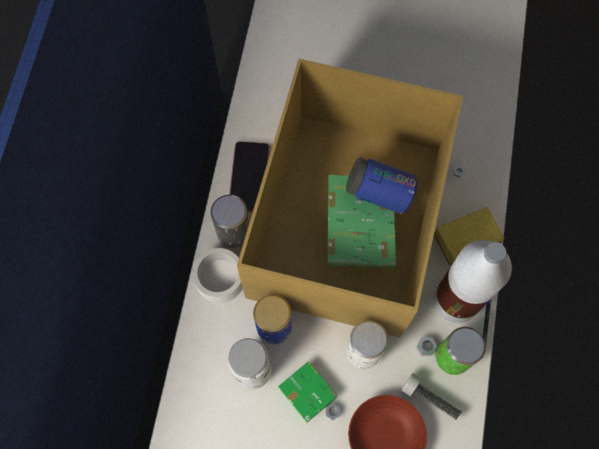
Prompt: Along the viewing direction, how far away is the can seen at (272, 319) (metres)?
Response: ~1.34 meters

Prompt: Along the viewing direction, how far away is the jar seen at (249, 364) (metres)?
Response: ~1.28 meters

Prompt: Along the viewing direction, how far away is the box seen at (308, 391) (metres)?
Response: ~1.39 meters

